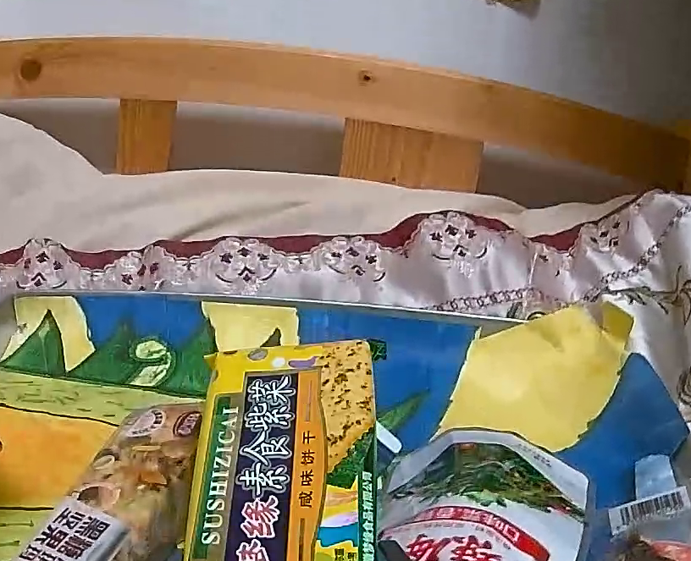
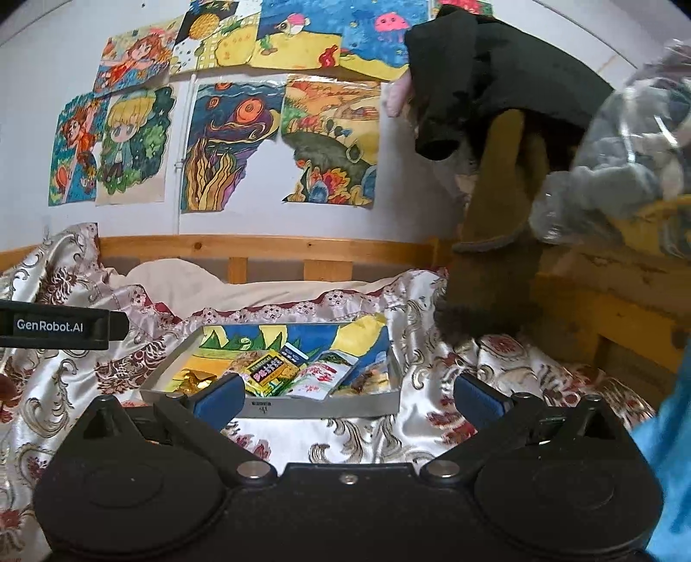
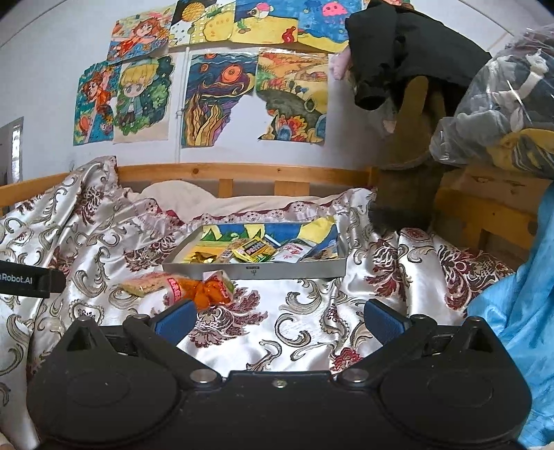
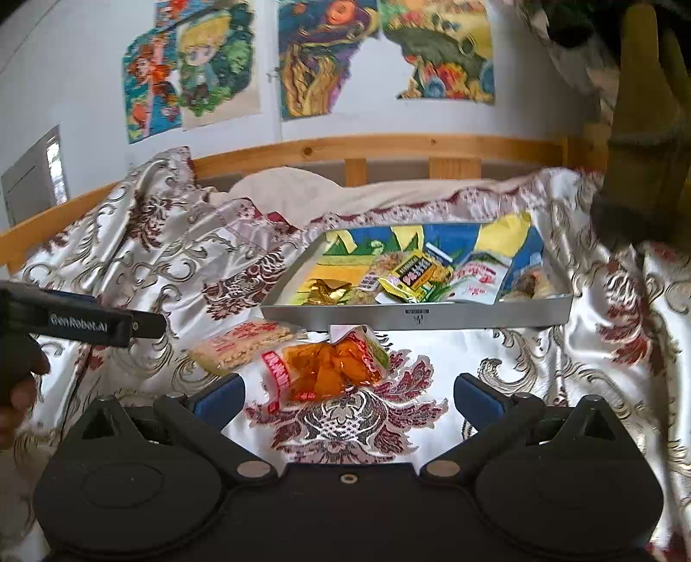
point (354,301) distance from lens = 14.1 inches
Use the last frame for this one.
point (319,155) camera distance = 27.0 inches
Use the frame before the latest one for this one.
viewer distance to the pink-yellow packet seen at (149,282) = 15.3 inches
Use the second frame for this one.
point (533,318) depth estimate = 18.1 inches
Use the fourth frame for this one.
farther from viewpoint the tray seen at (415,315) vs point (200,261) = Point (200,261)
